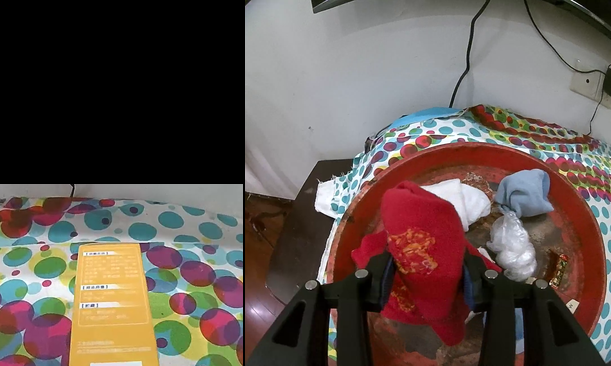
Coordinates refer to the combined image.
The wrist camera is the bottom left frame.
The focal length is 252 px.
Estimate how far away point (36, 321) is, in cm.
15.2
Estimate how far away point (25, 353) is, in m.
0.14
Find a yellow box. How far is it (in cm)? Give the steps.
Location: (114, 333)
Edges: (70, 345), (156, 345)
Apparent size = 156 - 70 = 86 px
Physical size ~ 3.0 cm
Distance = focal length * physical size / apparent size = 252 * 3.0 / 86 = 8.8 cm
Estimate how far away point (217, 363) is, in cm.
13.3
